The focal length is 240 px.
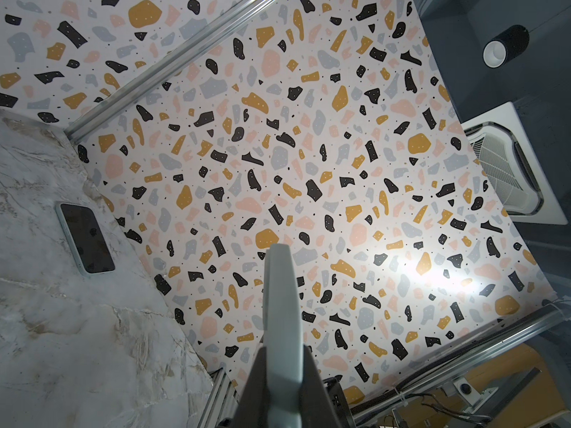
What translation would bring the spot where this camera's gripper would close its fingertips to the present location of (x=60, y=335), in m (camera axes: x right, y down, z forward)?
(-0.344, 0.119, 0.263)

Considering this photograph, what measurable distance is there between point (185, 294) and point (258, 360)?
684 mm

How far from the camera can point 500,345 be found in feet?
2.126

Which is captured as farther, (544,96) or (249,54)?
(544,96)

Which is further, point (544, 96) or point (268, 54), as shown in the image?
point (544, 96)

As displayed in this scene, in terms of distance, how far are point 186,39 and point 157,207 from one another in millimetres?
409

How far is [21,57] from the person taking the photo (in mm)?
435

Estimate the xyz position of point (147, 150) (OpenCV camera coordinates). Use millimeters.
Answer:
(-380, -163, 663)

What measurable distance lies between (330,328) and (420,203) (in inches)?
16.89

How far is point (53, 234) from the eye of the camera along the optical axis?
1.408 ft

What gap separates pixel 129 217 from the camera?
67.0cm

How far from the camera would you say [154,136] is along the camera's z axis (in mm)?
662

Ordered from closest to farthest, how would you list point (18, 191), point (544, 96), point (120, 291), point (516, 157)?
point (18, 191), point (120, 291), point (516, 157), point (544, 96)

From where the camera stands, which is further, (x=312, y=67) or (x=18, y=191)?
(x=312, y=67)

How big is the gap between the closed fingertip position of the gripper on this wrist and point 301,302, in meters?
0.636

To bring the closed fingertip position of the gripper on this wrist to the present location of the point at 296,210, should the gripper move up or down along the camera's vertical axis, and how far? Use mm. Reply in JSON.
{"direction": "up", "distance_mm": 63}

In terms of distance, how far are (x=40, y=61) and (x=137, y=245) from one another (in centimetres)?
41.7

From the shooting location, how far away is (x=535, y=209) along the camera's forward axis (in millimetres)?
1967

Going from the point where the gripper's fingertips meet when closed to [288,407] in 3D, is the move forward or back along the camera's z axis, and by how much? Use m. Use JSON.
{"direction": "back", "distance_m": 0.025}

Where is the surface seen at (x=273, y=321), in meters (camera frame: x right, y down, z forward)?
(-0.004, 0.032, 0.074)

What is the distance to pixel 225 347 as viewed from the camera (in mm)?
687

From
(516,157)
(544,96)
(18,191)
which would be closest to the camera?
(18,191)

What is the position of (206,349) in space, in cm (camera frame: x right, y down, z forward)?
(-23.2, 37.2, 68.3)

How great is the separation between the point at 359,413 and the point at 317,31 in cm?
97.9

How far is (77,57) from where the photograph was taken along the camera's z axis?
0.495 meters

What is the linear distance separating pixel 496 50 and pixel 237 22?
179.9cm

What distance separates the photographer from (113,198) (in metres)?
0.666
